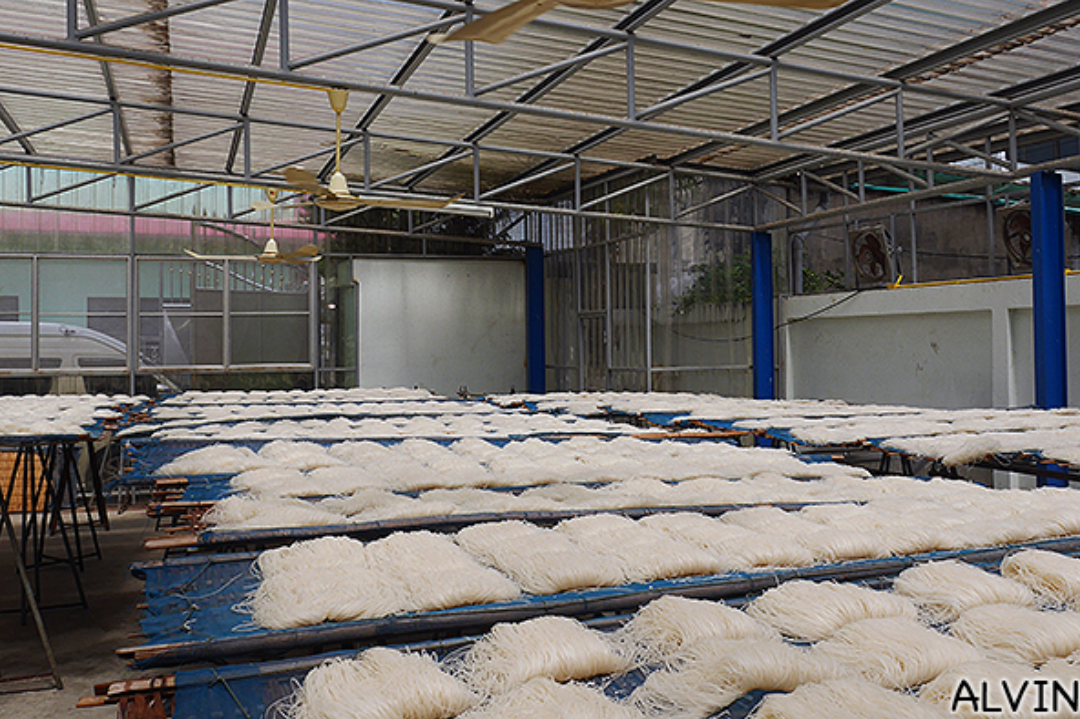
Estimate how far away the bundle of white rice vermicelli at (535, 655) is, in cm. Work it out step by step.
Endpoints: (460, 668), (616, 642)
Physical size ≈ 34.2 cm
Size in the image = √((616 - 460)² + (668 - 642)²) = 158 px
Focal length ≈ 970 px
Depth = focal length × physical size / size in the image = 970 × 34.2 / 158 = 210.0 cm
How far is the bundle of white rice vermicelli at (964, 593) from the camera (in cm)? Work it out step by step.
Endpoints: (894, 580), (1036, 605)
Physical size ≈ 38.8 cm
Size in the image = √((1036 - 894)² + (605 - 580)²) = 144 px
Depth = focal length × physical size / size in the image = 970 × 38.8 / 144 = 261.4 cm
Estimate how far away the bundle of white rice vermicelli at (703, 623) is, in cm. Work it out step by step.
Endpoints: (618, 631), (775, 634)
Physical size ≈ 37.6 cm
Size in the image = √((775 - 618)² + (634 - 631)²) = 157 px
Depth = focal length × physical size / size in the image = 970 × 37.6 / 157 = 232.3 cm
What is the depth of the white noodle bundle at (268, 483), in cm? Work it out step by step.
Endpoints: (230, 480), (307, 482)
Physical size ≈ 34.5 cm
Size in the image = √((307 - 230)² + (482 - 480)²) = 77 px
Depth = focal length × physical size / size in the image = 970 × 34.5 / 77 = 434.6 cm
